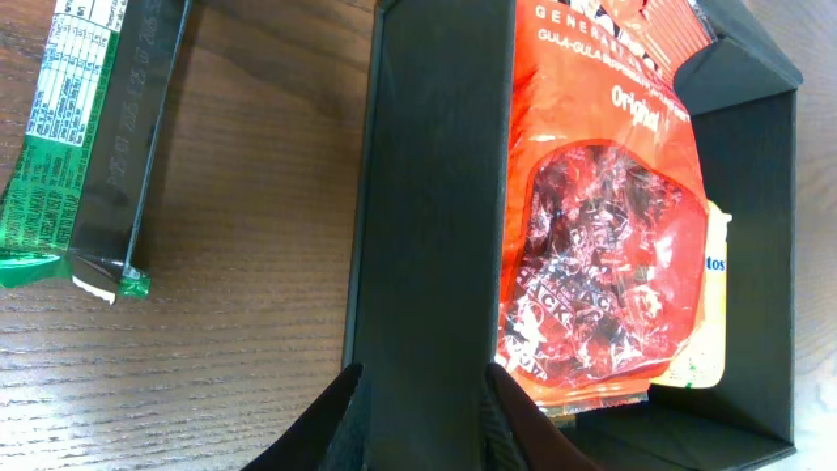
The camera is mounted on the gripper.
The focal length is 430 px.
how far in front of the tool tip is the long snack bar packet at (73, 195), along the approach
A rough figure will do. 3 cm
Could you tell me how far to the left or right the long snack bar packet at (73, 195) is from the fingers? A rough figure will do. left 9 cm
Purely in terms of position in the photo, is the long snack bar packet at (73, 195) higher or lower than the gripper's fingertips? higher
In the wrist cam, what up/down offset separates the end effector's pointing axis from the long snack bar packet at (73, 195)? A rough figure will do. up 3 cm
